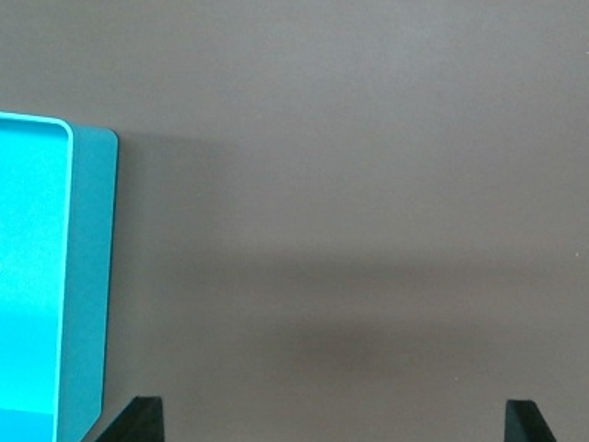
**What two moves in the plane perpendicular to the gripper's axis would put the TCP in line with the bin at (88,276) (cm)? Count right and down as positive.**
(-23.9, 4.1)

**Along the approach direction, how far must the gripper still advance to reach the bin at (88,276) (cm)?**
33.3

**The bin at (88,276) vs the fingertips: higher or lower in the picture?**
higher

